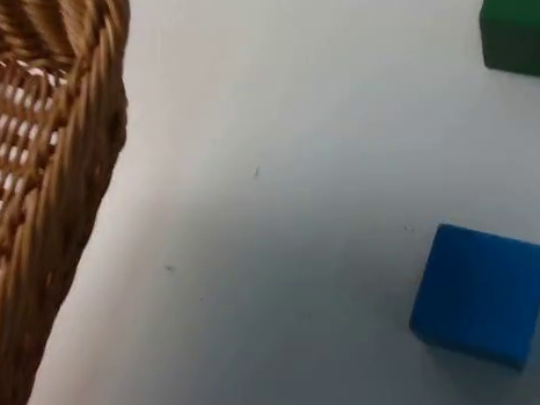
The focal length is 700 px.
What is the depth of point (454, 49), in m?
0.398
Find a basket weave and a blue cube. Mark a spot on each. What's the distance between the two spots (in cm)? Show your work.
Basket weave: at (35, 99), depth: about 34.1 cm
Blue cube: at (478, 303), depth: about 30.8 cm
Offset across the image: about 22.6 cm
Depth offset = 34.1 - 30.8 = 3.3 cm
Distance = sqrt(offset across the image^2 + depth offset^2) = sqrt(22.6^2 + 3.3^2) = 22.8 cm
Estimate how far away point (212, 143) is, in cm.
42.6
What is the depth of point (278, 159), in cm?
41.1
